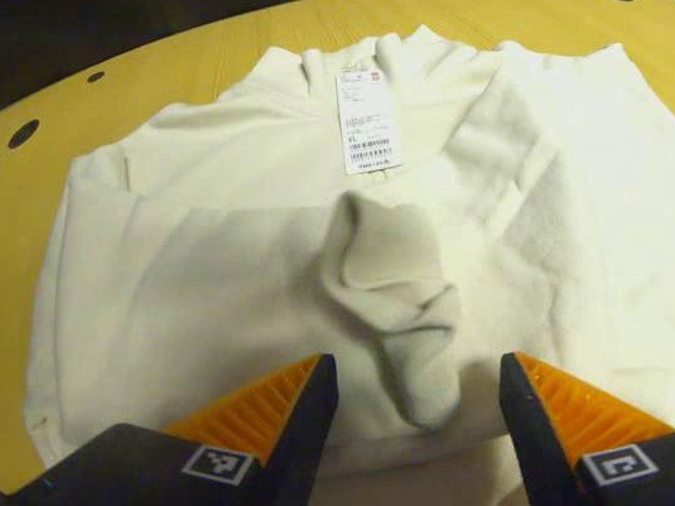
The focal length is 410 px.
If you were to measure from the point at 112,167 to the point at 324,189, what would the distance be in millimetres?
160

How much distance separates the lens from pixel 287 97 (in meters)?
0.282

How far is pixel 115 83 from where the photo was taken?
38.8 cm

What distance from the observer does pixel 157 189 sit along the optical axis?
0.238m

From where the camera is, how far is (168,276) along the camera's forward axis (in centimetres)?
19.1

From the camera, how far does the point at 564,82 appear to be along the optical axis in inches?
8.74

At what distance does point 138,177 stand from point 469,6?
0.390 m

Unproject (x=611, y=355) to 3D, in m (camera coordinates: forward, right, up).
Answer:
(0.131, 0.105, -0.052)

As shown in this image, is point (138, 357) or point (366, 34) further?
point (366, 34)

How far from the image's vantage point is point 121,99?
361 millimetres

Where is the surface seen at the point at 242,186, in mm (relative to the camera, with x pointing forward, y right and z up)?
(232, -57, 43)

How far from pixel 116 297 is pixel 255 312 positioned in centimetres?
7.8

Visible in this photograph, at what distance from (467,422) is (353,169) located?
0.530 feet

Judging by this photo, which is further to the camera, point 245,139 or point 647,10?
point 647,10

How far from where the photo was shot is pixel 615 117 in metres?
0.210

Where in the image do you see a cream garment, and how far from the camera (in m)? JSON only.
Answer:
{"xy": [496, 226], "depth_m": 0.177}

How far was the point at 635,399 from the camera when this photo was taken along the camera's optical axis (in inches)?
4.62

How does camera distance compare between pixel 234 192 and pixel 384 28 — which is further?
pixel 384 28
